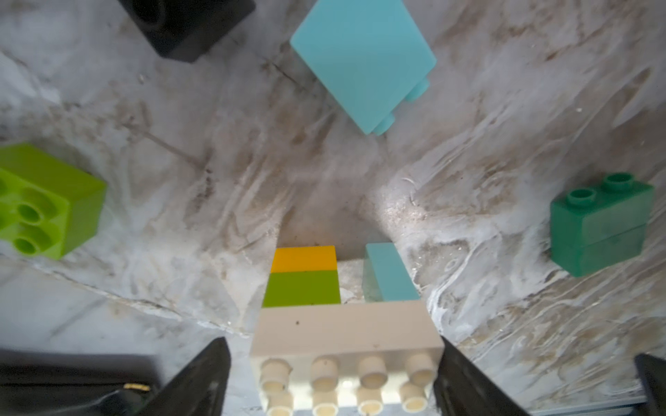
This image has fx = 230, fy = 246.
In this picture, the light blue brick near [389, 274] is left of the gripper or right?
right

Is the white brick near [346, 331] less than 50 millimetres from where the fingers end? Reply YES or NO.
YES

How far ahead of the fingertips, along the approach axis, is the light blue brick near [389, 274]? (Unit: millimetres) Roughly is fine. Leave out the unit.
23

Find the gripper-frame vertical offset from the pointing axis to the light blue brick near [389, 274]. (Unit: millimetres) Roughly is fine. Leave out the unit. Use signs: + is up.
17

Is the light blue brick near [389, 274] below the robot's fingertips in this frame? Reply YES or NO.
NO

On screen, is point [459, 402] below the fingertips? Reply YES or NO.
YES

